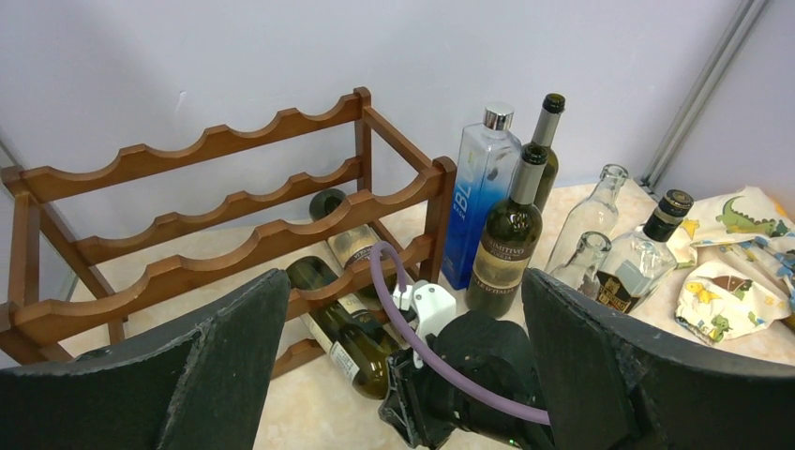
> Does the wine rack located at (39, 322) appear somewhere other than right of the photo's centre?
Yes.
> Scanning the camera image from right to left, does the dark green wine bottle located at (512, 230) show up later than the gripper?
No.
> Pushed sideways the long way to the frame's border, which border does the wine rack located at (39, 322) hit, left or right?
Right.
